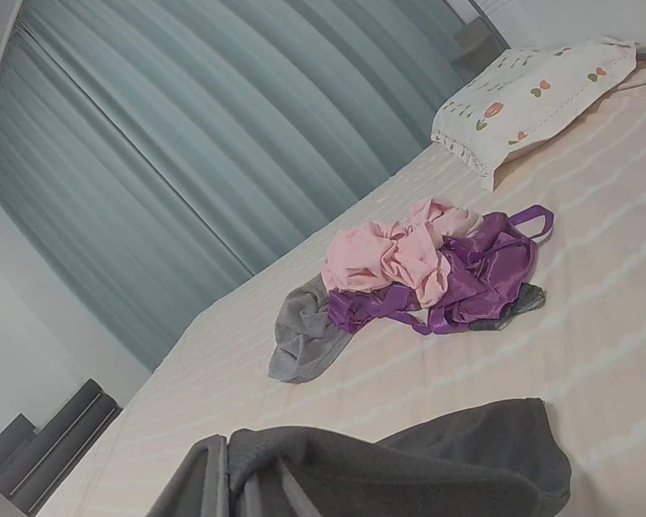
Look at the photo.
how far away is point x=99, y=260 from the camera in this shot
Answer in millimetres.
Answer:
2116 mm
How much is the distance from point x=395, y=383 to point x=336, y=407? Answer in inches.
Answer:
3.5 in
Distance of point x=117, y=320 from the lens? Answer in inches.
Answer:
94.4 in
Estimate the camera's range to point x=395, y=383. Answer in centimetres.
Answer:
40.8 cm
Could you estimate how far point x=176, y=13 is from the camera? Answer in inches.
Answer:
52.1 in
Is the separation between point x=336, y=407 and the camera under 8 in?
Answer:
no
